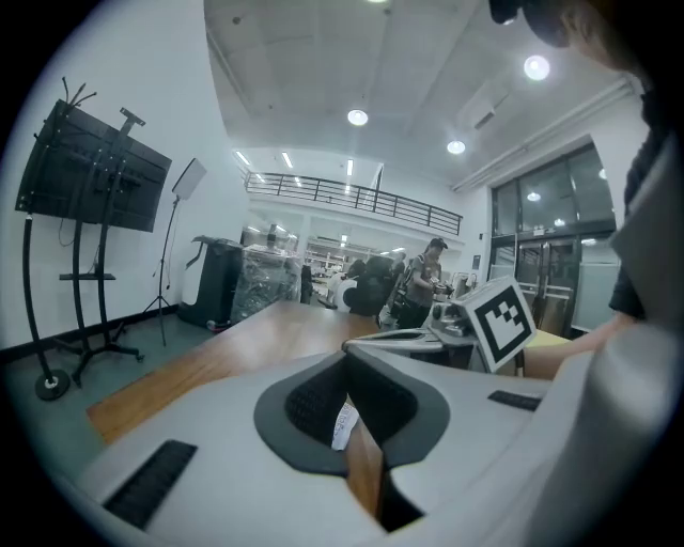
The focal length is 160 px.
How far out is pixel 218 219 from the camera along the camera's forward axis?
205.8cm

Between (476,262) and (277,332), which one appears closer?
(277,332)

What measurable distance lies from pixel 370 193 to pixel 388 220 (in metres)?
1.319

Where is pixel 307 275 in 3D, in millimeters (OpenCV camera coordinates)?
(-552, 40, 2400)

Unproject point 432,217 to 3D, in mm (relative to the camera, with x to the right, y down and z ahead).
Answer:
(3068, -1914, 5036)

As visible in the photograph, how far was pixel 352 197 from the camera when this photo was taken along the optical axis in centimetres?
505.2

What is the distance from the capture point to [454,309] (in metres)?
0.154

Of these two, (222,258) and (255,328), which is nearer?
(255,328)

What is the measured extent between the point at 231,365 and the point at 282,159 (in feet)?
25.742

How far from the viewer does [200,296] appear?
4.714 feet

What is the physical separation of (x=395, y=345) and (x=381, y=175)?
618.1 centimetres

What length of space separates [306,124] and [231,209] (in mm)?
4028

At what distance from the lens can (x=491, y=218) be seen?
153.48 inches

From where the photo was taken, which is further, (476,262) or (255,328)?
(476,262)

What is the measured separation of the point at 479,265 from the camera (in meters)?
4.093

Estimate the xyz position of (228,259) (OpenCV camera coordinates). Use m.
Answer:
(-1.268, -0.147, 1.550)

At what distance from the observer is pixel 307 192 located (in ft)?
16.021

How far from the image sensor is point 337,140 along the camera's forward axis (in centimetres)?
437.7

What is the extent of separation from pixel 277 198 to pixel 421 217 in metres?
4.675

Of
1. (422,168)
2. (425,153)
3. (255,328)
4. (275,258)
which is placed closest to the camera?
(255,328)

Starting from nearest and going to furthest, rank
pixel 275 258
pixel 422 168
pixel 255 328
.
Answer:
pixel 255 328
pixel 275 258
pixel 422 168

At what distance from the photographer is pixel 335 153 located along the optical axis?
4.830 m

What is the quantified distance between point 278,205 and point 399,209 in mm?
3851
